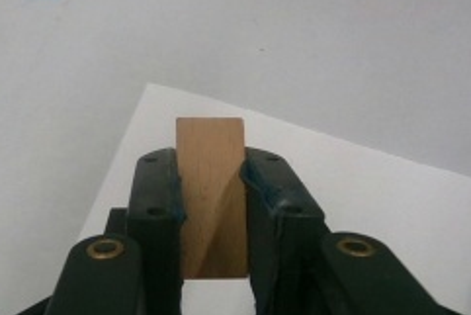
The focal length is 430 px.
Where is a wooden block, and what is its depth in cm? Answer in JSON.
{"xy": [210, 137], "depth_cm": 10.3}
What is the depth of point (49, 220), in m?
0.175
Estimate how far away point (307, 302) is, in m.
0.085
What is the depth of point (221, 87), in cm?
18.4
